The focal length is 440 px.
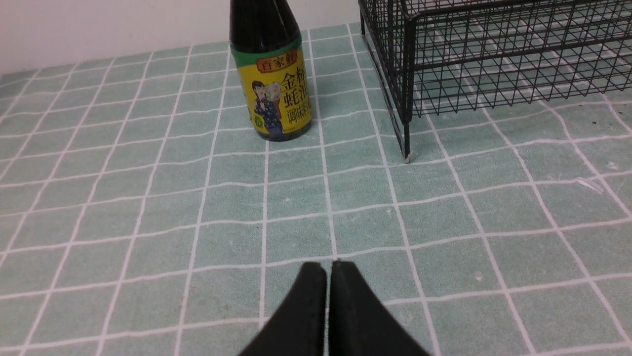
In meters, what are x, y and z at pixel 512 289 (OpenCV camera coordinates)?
(0.110, 0.060, 0.253)

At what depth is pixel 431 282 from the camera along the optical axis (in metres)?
0.263

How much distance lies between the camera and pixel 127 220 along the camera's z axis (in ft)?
1.084

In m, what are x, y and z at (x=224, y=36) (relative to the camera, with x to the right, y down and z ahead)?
(-0.114, -0.180, 0.547)

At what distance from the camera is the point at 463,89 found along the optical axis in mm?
414

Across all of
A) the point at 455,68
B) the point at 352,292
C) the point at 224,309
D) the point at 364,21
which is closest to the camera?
the point at 352,292

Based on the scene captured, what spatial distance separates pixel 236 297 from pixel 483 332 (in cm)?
14.0

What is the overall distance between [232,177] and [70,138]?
0.594 feet

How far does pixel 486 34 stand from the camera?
0.475m

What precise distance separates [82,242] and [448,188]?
0.864 ft

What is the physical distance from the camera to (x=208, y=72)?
495mm

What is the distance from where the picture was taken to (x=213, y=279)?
11.10 inches

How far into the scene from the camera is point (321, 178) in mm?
344

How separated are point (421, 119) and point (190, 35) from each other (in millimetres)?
314

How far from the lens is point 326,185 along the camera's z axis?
33.8 centimetres

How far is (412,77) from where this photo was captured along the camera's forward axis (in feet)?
1.009

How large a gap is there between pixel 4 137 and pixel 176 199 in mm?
225

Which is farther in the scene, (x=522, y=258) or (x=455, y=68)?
(x=455, y=68)

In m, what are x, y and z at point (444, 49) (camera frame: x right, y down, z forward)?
(0.126, -0.134, 0.447)

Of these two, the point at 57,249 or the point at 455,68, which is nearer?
the point at 57,249

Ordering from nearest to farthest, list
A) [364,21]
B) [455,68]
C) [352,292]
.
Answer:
1. [352,292]
2. [455,68]
3. [364,21]

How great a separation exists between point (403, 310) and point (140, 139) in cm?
28.6
